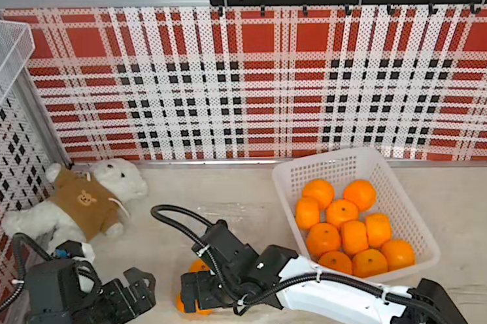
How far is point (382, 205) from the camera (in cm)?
110.5
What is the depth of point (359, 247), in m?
1.008
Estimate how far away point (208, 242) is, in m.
0.696
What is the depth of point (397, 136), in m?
1.248
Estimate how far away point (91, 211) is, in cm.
104.8
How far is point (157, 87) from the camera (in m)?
1.112
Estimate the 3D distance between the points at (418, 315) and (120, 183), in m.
0.764
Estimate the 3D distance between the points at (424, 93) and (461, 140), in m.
0.183
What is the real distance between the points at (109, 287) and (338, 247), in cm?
50.9
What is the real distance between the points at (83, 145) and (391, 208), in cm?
78.7
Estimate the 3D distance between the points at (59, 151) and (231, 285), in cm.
75.6
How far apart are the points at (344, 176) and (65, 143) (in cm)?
71.3
